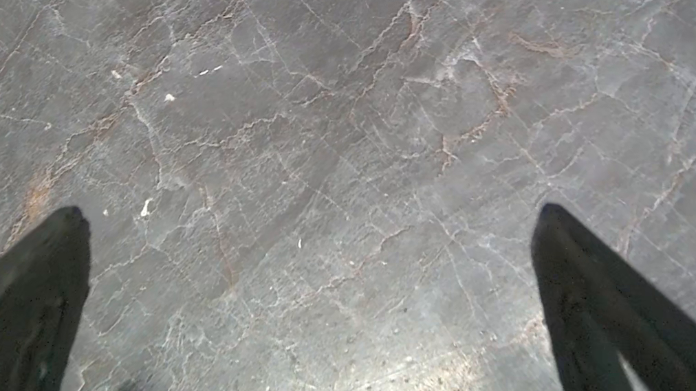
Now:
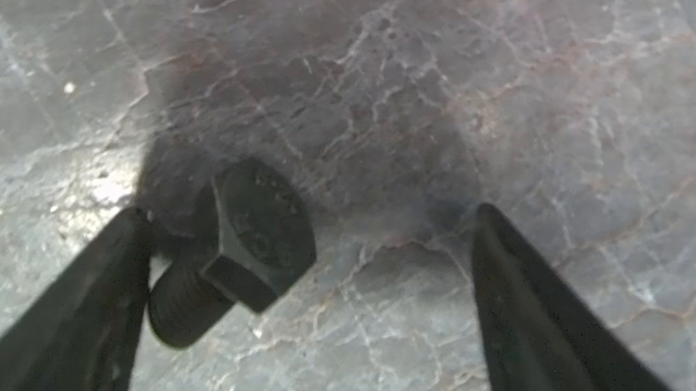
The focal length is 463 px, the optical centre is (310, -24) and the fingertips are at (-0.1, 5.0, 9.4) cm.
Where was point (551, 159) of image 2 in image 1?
[271, 375]
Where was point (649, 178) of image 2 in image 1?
[320, 373]
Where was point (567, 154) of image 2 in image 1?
[278, 371]
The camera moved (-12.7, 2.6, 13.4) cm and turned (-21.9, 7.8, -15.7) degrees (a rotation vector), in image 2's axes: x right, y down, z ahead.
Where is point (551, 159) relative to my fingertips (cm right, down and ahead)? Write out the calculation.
Same point in image 1: (271, 375)
Lens distortion: small
With the camera's turn undone = (271, 375) rotated by (21.9, -7.8, 15.7) degrees = (153, 115)
Shift in x = 153 - 551 = -398 px
Pixels from centre = 153 - 310 = -157 px
Depth = (focal length × move right - pixels from centre × move ahead) / shift = (463 × (-12.7) - (-157) × 13.4) / (-398) = (-5880.1 - (-2103.8)) / (-398) = -3776.3 / (-398) = 9.5 cm
Right of the camera ≈ 5.0 cm
Down from the camera ≈ 3.5 cm
From the fingertips = (right, down, depth) - fingertips = (5.0, 3.5, 9.5) - (-0.1, 5.0, 9.4) = (5.1, -1.5, 0.1) cm
Would closing now pinch that exact spot? no
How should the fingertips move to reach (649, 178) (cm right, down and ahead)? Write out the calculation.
Same point in image 1: (320, 373)
Lens distortion: small
With the camera's turn undone = (320, 373) rotated by (21.9, -7.8, 15.7) degrees = (194, 122)
Shift in x = 194 - 649 = -455 px
Pixels from centre = 194 - 310 = -116 px
Depth = (focal length × move right - pixels from centre × move ahead) / shift = (463 × (-12.7) - (-116) × 13.4) / (-455) = (-5880.1 - (-1554.4)) / (-455) = -4325.7 / (-455) = 9.5 cm
Right of the camera ≈ 7.0 cm
Down from the camera ≈ 3.9 cm
From the fingertips = (right, down, depth) - fingertips = (7.0, 3.9, 9.5) - (-0.1, 5.0, 9.4) = (7.1, -1.1, 0.1) cm
Would closing now pinch that exact spot? no
